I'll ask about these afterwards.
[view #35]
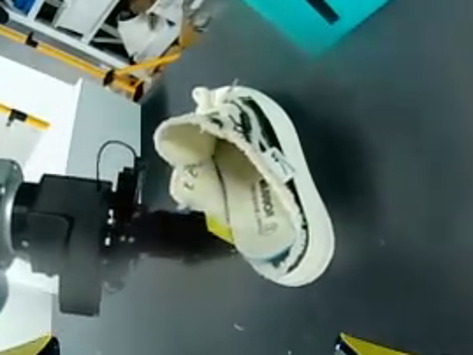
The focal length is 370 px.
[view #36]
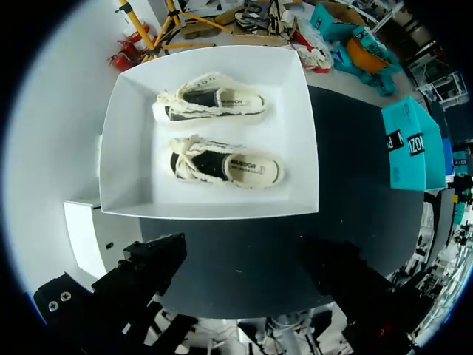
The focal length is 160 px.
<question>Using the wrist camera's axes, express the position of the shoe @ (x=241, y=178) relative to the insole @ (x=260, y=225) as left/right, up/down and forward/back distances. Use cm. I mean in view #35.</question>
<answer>1.5 cm to the left, 4.5 cm up and 2.2 cm forward.</answer>
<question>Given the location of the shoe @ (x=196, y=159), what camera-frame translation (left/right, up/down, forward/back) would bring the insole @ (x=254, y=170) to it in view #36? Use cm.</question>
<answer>10.6 cm to the left, 1.8 cm up and 3.8 cm back.</answer>
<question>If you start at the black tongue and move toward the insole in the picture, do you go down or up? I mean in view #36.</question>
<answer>Down.</answer>
